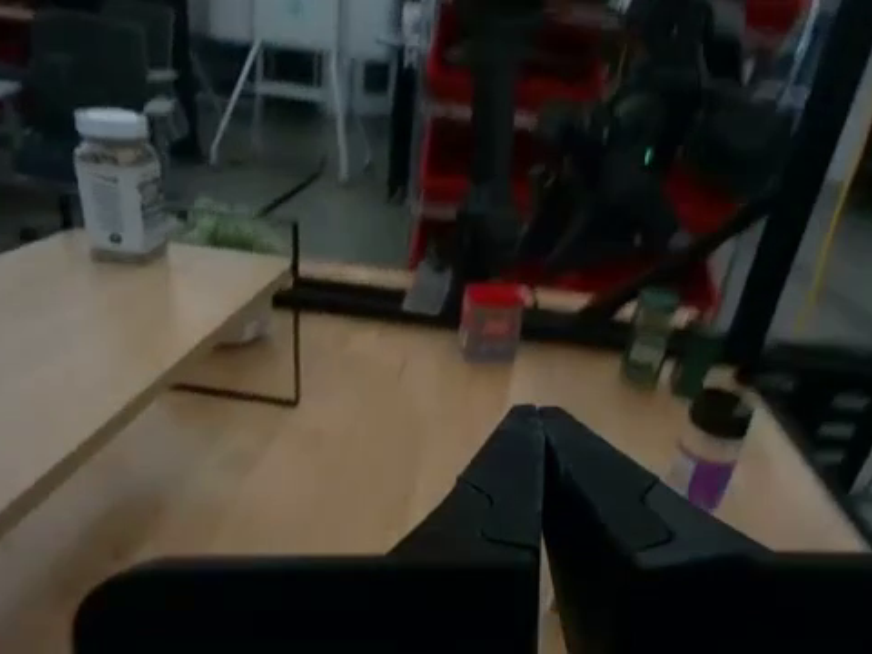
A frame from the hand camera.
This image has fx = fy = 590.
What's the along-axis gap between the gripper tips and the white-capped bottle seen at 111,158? 0.333 m.
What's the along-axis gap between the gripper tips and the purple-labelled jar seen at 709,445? 0.293 m.
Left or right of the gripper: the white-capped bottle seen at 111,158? That's left.
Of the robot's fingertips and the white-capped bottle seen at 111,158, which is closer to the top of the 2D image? The white-capped bottle seen at 111,158 is nearer the top of the 2D image than the robot's fingertips.
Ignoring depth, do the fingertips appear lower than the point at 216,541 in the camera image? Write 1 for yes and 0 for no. 0.
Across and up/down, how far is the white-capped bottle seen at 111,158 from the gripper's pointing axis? Shift 0.279 m left and 0.030 m up.
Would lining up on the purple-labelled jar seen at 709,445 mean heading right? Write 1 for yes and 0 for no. 1
